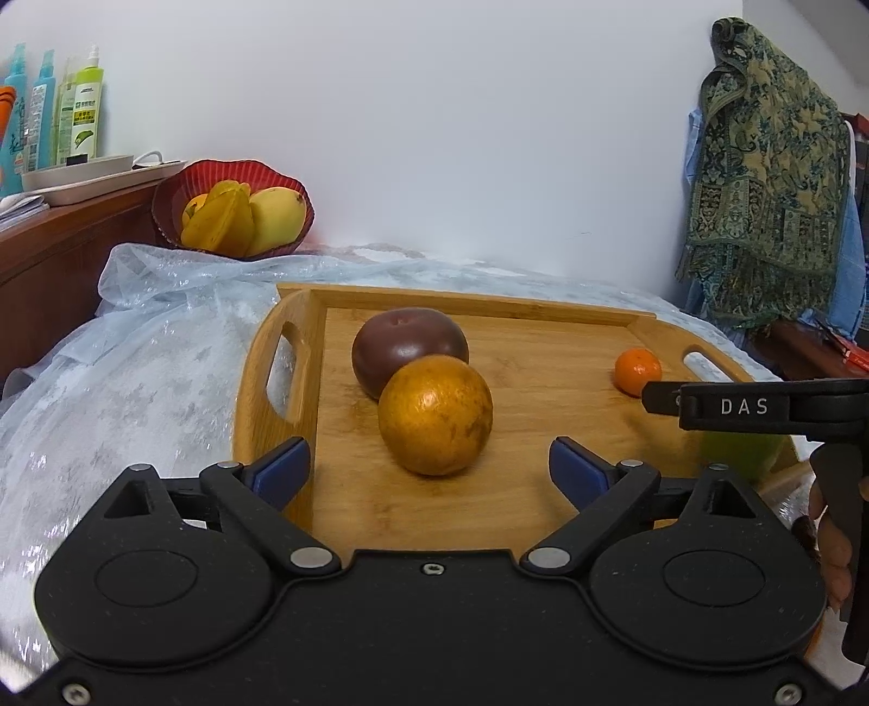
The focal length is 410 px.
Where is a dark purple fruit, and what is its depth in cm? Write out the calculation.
Position in the image: (396, 336)
Edges: (353, 366), (456, 324)
Size in pixels = √((456 − 353)² + (366 − 324)²) = 111 px
Actual size ≈ 6.3 cm
Depth = focal length × actual size ÷ size in pixels = 410 × 6.3 ÷ 111 = 23.3 cm
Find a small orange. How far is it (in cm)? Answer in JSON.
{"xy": [638, 366], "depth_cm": 26.7}
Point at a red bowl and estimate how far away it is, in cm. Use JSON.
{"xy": [194, 180], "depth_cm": 47.6}
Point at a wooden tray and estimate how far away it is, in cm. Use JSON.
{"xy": [544, 359], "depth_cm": 30.7}
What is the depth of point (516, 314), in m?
0.37
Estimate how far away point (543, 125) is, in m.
0.60
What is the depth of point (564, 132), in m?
0.61
